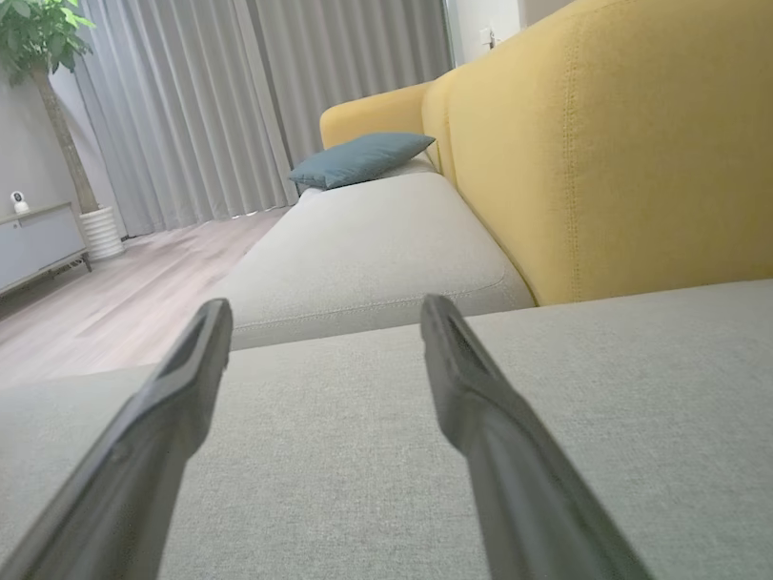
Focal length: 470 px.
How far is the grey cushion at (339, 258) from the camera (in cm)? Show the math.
Physical size ≈ 49.4 cm
Endpoints: (228, 275), (490, 237)
Size in the image = √((490 − 228)² + (275 − 237)²) = 265 px
Distance from the camera = focal length × physical size ÷ size in the image = 470 × 49.4 ÷ 265 = 87.6 cm
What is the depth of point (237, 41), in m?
3.602
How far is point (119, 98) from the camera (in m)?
3.878
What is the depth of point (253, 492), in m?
0.300
